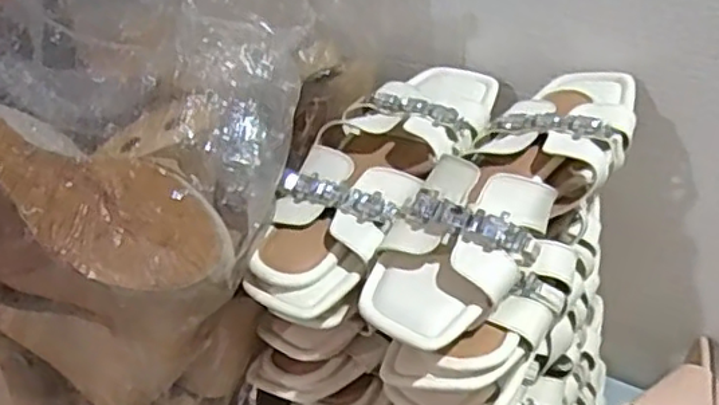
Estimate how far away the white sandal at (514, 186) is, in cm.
48.2
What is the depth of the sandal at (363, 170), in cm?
53.4
